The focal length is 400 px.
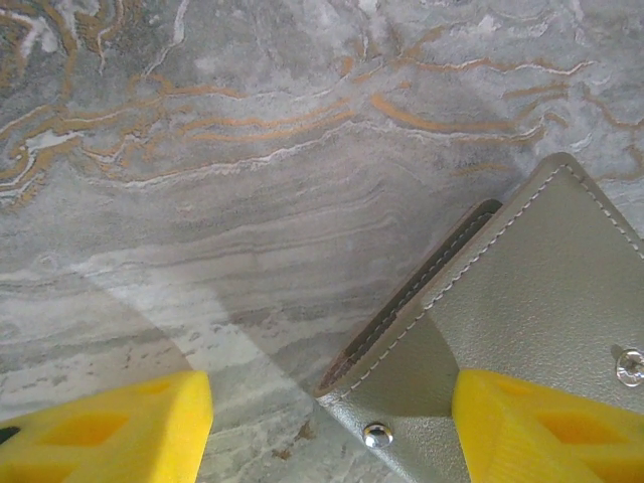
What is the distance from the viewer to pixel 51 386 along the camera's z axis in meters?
0.09

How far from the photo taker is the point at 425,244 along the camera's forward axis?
0.11 metres

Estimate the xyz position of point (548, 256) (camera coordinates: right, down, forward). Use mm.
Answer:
(53, 3, 93)

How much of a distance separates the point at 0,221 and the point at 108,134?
0.097 ft

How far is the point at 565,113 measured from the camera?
4.58 inches

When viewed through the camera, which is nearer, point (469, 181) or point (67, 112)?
point (67, 112)

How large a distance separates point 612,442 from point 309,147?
0.274 ft

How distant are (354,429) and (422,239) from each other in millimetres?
50

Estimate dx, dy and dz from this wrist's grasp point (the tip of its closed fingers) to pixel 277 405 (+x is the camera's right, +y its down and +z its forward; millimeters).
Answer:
(-14, 5, 5)

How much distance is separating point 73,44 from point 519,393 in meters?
0.12

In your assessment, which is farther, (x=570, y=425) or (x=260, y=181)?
(x=260, y=181)

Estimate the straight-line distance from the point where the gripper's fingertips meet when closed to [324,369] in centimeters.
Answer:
0.8

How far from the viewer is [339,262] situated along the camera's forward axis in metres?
0.10

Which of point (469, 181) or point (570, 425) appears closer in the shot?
point (570, 425)

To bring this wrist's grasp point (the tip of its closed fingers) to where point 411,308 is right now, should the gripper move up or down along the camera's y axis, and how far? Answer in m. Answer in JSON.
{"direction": "up", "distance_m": 0.020}

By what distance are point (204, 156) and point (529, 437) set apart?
0.282 ft

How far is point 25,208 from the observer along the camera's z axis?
8.6cm

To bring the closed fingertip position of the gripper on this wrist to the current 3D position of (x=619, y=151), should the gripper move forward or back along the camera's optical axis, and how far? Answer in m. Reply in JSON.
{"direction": "forward", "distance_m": 0.028}

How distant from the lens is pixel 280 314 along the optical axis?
0.322 ft

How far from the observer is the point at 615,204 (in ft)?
0.39

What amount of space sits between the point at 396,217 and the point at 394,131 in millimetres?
23

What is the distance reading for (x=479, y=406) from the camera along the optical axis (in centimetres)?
7.9

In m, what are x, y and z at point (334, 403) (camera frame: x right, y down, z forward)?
(0.002, 0.036, 0.089)

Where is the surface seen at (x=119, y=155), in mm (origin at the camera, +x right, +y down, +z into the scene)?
(-48, -20, 90)

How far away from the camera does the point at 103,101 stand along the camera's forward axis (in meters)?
0.09
